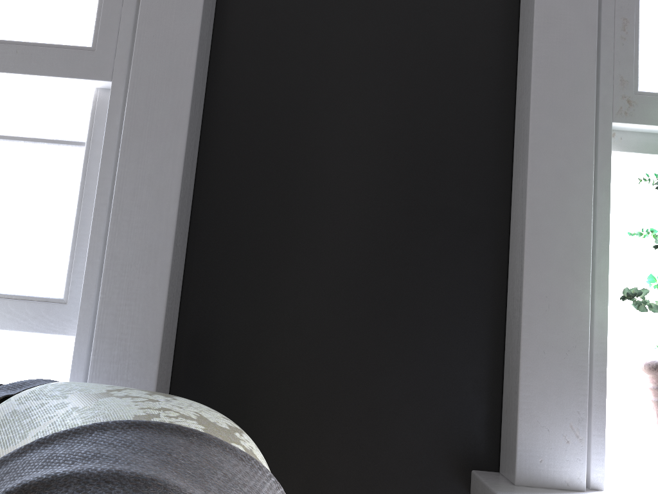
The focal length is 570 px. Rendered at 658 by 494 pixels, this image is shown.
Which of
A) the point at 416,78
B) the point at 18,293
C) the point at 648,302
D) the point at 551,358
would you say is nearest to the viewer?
the point at 648,302

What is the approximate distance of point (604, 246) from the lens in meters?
1.55

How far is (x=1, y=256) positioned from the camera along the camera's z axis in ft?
5.33

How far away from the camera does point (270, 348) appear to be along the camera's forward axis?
1619 millimetres

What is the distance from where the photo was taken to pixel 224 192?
5.51ft

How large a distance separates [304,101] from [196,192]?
1.39 feet

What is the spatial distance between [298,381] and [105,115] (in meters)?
0.95

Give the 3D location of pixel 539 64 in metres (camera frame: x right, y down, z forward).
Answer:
(0.58, -0.54, 1.58)

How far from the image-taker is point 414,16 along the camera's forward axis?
1.75 metres

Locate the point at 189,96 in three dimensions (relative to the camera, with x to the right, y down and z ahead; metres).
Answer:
(-0.38, -0.45, 1.57)

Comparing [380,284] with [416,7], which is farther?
[416,7]

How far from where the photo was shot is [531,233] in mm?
1520

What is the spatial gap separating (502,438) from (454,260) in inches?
20.0

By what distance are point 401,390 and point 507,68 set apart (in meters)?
1.01

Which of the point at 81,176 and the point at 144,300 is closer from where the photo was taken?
the point at 144,300

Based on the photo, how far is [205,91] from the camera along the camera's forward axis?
67.7 inches

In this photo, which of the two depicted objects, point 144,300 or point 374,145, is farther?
point 374,145

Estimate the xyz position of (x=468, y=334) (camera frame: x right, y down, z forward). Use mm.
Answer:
(396, 217, 1623)

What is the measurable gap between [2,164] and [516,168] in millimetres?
1493

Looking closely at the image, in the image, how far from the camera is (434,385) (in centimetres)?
160

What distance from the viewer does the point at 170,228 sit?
5.00 feet

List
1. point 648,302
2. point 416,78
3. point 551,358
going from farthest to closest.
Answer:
point 416,78 → point 551,358 → point 648,302

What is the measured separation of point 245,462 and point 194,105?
1213mm
